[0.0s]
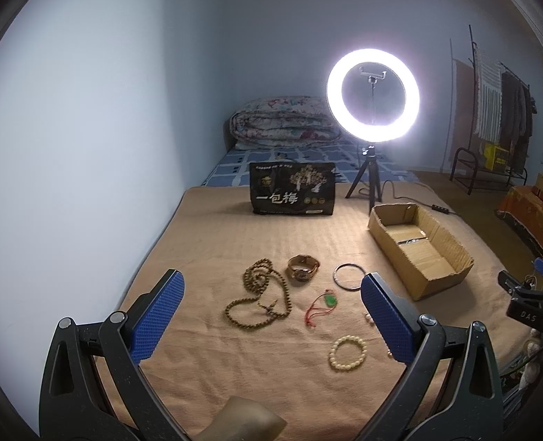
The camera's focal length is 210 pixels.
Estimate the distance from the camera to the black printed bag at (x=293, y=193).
0.59 m

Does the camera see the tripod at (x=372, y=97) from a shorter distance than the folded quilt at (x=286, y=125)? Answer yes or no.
yes

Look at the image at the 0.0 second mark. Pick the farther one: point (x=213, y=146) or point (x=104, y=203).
point (x=213, y=146)

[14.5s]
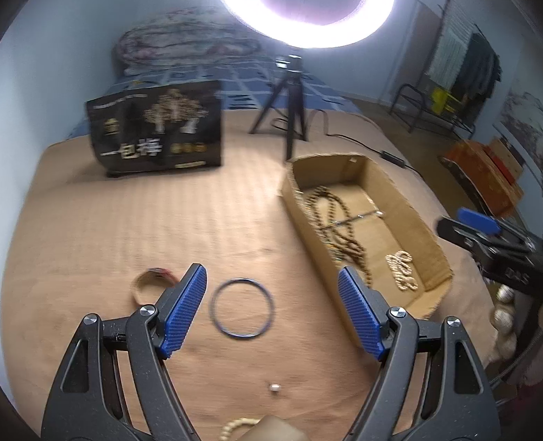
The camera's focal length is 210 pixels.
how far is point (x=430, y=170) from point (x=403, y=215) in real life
1.28 m

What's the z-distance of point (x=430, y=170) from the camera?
1.16 m

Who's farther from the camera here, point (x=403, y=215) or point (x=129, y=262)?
point (x=403, y=215)

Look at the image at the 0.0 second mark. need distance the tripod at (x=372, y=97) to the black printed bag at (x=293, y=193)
0.35 m

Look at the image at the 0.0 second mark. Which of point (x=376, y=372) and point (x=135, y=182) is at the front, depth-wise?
point (x=376, y=372)

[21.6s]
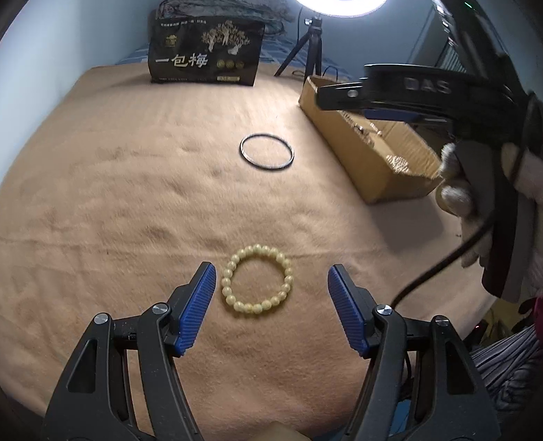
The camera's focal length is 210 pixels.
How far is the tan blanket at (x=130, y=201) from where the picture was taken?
0.18 m

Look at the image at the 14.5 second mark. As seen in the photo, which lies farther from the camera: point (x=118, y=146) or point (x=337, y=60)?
point (x=337, y=60)

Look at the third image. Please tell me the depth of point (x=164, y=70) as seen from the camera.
0.32 m

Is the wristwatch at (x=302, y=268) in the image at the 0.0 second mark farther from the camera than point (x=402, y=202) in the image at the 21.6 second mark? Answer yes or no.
yes

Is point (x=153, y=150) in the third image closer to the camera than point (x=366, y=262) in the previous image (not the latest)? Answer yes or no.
yes

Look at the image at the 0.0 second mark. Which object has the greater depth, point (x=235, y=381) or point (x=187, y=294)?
point (x=187, y=294)

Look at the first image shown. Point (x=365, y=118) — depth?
0.49 m

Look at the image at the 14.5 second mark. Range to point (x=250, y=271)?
0.26 m

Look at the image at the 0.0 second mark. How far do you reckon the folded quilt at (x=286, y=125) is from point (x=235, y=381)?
1.29 m

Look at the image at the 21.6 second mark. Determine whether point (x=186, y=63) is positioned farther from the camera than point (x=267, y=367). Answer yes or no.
yes

